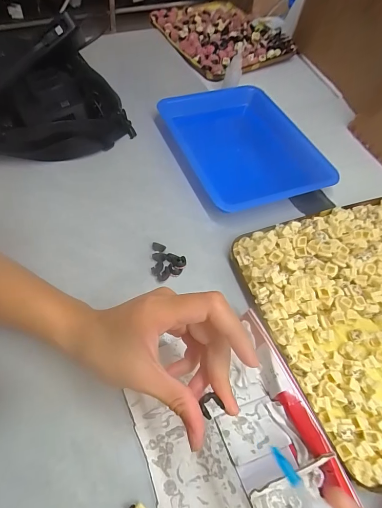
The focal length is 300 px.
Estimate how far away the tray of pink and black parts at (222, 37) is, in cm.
57.9
